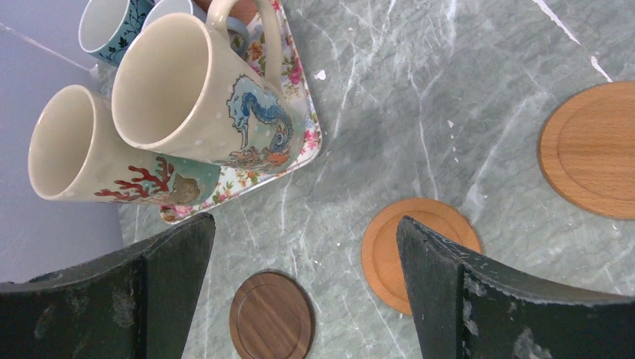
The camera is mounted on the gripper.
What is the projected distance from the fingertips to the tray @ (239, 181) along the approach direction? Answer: Looks like 135 millimeters.
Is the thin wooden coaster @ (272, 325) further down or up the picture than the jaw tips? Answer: In the picture, the thin wooden coaster @ (272, 325) appears further down.
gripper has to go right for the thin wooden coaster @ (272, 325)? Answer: no
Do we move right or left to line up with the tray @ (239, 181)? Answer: Hmm, left.
